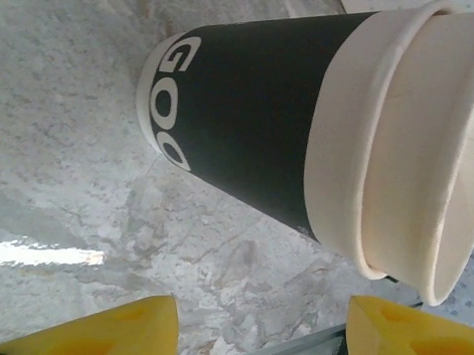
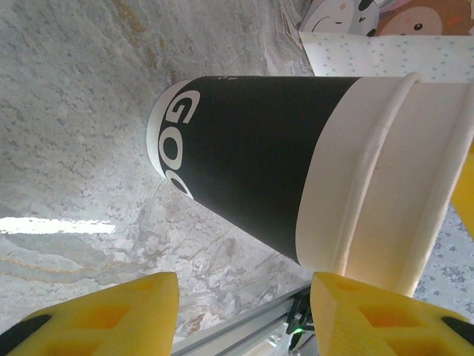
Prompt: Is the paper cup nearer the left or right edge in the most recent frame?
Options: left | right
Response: right

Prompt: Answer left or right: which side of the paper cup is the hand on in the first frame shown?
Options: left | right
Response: left

